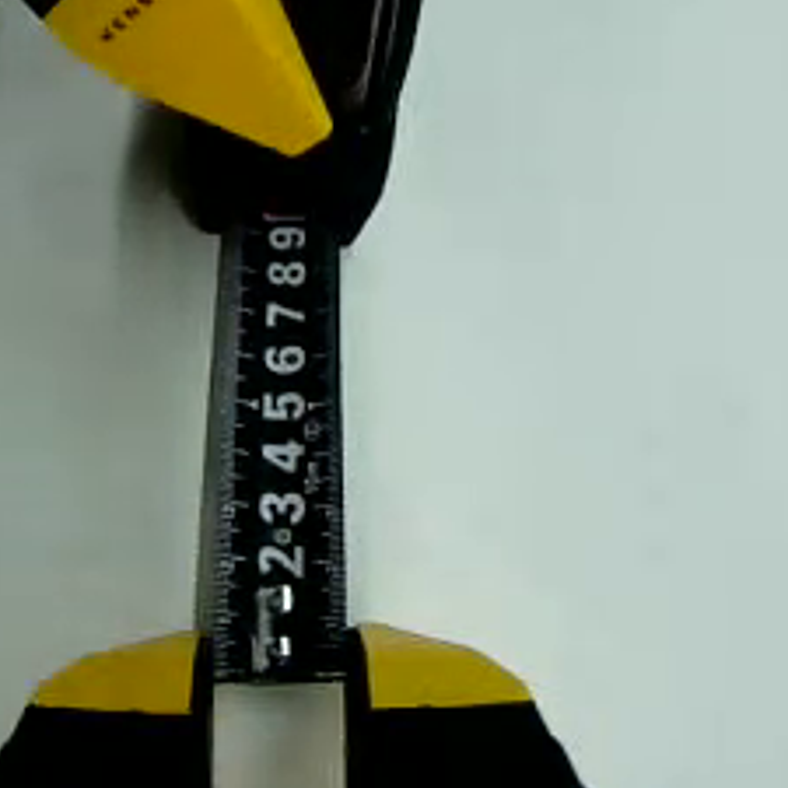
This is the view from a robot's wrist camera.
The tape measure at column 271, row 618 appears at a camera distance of 4.5 in.
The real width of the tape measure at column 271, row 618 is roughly 0.9 in.
